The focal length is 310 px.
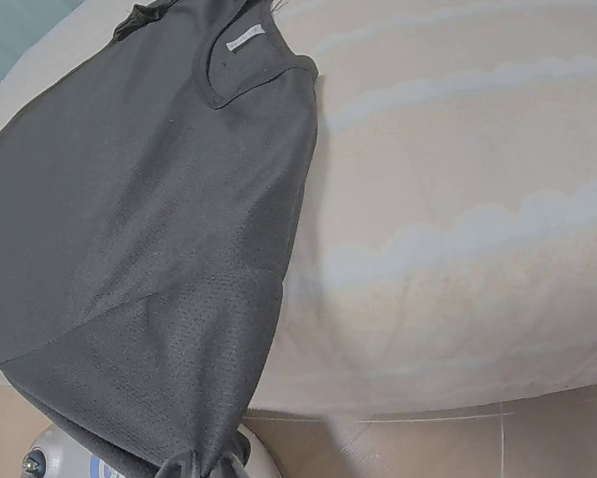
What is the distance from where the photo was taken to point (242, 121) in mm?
177

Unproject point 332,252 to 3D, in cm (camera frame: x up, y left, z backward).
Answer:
(-0.6, -1.4, -13.4)

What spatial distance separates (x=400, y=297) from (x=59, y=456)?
42.6 centimetres

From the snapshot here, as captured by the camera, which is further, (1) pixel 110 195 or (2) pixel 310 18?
(2) pixel 310 18

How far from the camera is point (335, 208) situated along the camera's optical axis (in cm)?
14.2

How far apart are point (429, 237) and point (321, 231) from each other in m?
0.043

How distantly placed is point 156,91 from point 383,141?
18.2 centimetres

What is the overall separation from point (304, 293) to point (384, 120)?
92 millimetres

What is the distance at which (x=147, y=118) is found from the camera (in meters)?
0.209

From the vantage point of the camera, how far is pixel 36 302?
0.160 metres

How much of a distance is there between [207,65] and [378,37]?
0.120 metres

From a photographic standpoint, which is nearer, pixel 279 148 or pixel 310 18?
pixel 279 148

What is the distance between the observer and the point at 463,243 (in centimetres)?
12.3

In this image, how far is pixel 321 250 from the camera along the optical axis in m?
0.135

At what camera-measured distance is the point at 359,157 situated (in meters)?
0.150

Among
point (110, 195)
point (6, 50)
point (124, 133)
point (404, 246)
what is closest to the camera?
point (404, 246)

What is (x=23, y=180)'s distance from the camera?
24.5 centimetres

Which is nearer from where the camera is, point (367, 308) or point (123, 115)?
point (367, 308)

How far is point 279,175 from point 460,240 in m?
0.078

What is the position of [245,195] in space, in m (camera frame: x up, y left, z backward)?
(0.020, 0.023, -0.145)

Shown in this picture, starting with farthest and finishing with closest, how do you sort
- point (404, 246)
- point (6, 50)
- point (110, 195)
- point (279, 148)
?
1. point (6, 50)
2. point (110, 195)
3. point (279, 148)
4. point (404, 246)

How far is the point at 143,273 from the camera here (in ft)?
0.472

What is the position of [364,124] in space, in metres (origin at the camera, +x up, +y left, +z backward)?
(0.055, -0.034, -0.158)
